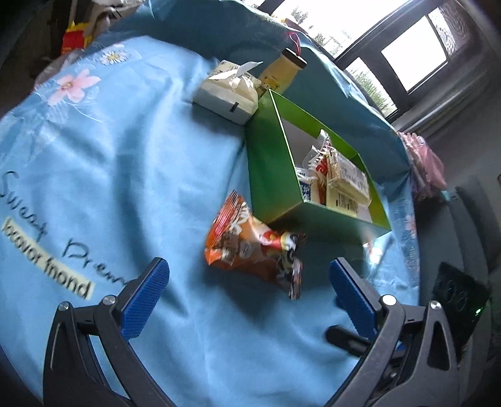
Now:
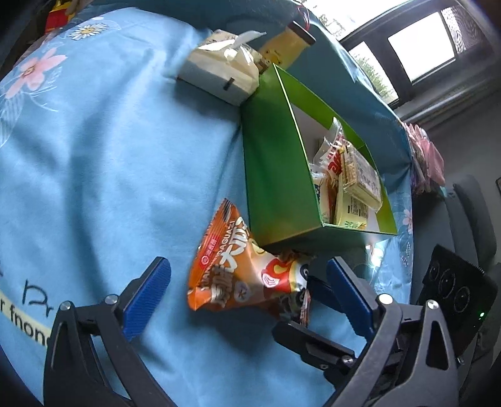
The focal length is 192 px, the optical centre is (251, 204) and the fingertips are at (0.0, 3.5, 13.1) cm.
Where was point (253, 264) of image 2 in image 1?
[253, 229]
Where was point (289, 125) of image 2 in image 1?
[280, 135]
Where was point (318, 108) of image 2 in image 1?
[307, 122]
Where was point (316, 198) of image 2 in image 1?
[299, 187]
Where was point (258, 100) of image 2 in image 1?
[258, 118]
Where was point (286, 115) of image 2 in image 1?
[278, 129]
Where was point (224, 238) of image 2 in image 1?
[233, 216]
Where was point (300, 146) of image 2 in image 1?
[287, 150]
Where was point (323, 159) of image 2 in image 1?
[311, 163]
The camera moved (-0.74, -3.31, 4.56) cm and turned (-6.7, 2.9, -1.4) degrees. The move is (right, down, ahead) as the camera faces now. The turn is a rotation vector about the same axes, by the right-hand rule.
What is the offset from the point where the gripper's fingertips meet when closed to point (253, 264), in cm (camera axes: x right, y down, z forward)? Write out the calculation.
Match in image 1: (253, 229)
Lens distortion: small
Corrected for the turn = (253, 229) rotated by (6.7, -2.9, 1.4) degrees = (243, 206)
Shift in y = 206 - 264 = -58 px
Pixels from centre = 206 - 204 = 2 px
Depth = (focal length × move down - pixels from centre × move ahead) / shift = (192 × (-3.31) - 2 × 4.56) / (-58) = (-635.52 - 9.12) / (-58) = -644.64 / (-58) = 11.1 cm
Right of the camera = (x - centre x) × depth / focal length = (253 - 251) × 11.1 / 192 = 0.1 cm
Down from the camera = (y - centre y) × depth / focal length = (264 - 204) × 11.1 / 192 = 3.5 cm
From the fingertips = (right, down, depth) - fingertips = (0.1, 3.5, 11.1) - (0.0, 3.5, 13.1) = (0.1, 0.0, -2.0) cm
Between the fingers? yes
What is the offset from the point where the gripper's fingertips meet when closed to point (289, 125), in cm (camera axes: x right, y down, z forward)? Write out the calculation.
Match in image 1: (280, 135)
Lens distortion: small
Corrected for the turn = (280, 135) rotated by (6.7, -2.9, 1.4) degrees = (273, 110)
Shift in x = 273 - 289 = -16 px
Pixels from centre = 273 - 251 = 22 px
Depth = (focal length × move right - pixels from centre × move ahead) / shift = (192 × (-0.74) - 22 × 4.56) / (-16) = (-142.08 - 100.32) / (-16) = -242.4 / (-16) = 15.2 cm
Right of the camera ≈ 3.2 cm
Down from the camera ≈ -6.7 cm
From the fingertips = (right, down, depth) - fingertips = (3.2, -6.7, 15.2) - (0.0, 3.5, 13.1) = (3.2, -10.2, 2.1) cm
Between the fingers? no
